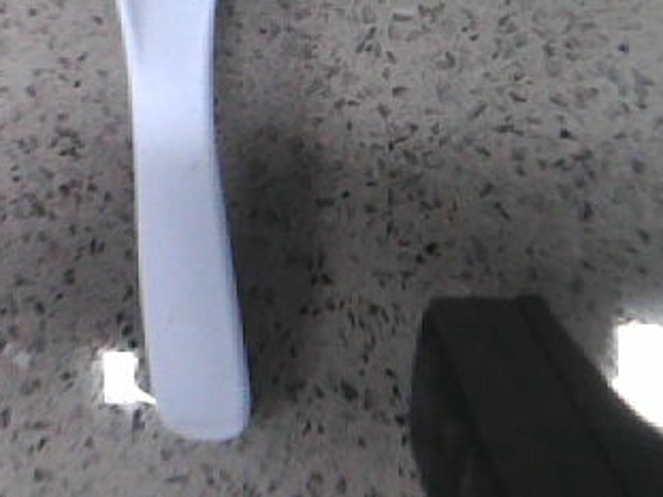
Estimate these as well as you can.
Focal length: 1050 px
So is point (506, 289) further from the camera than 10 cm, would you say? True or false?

true

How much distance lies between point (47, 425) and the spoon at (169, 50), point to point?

8.2 cm

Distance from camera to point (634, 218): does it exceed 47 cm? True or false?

false

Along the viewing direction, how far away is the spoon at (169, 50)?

19.2 cm

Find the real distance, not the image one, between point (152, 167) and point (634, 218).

9.1 cm

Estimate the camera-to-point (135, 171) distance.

19.5 cm

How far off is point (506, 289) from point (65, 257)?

8.7 cm

